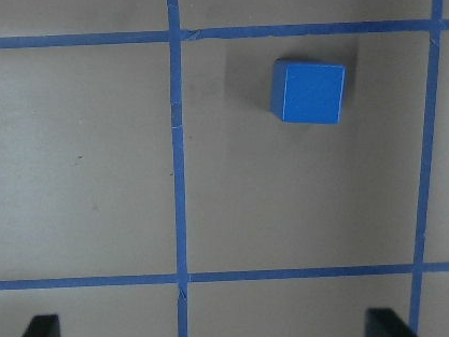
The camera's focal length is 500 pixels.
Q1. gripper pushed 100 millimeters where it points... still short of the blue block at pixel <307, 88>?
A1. yes

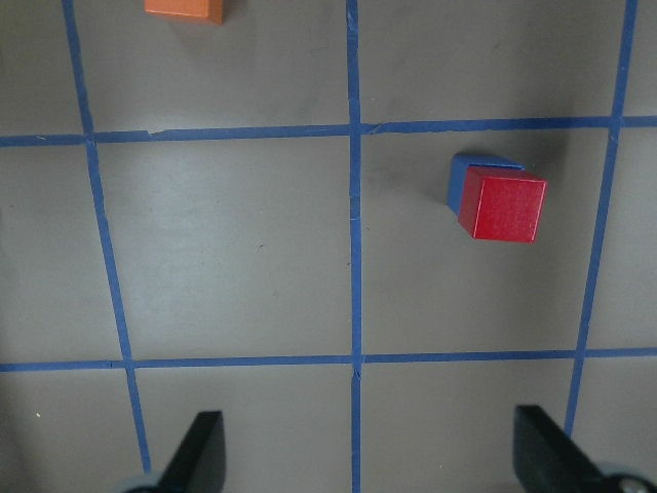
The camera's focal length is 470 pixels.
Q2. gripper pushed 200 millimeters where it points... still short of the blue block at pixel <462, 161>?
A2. yes

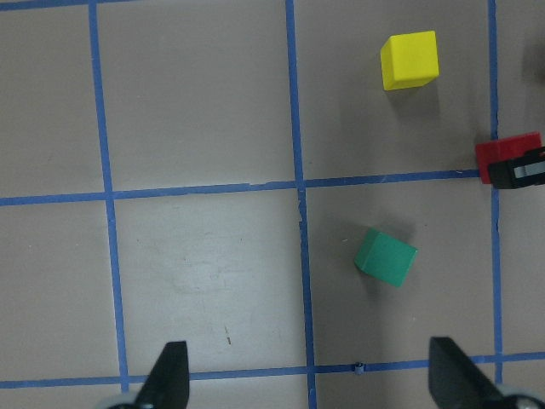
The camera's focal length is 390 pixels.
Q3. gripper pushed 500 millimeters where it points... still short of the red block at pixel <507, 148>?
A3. no

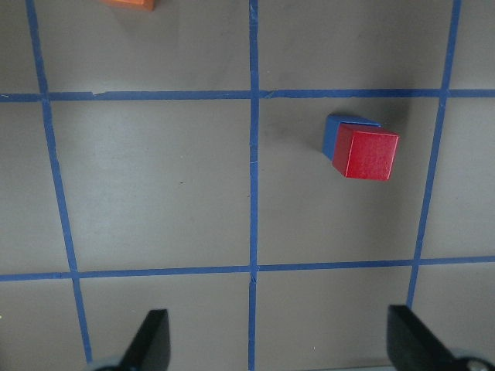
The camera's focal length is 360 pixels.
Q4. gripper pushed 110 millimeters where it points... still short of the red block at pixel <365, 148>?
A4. yes

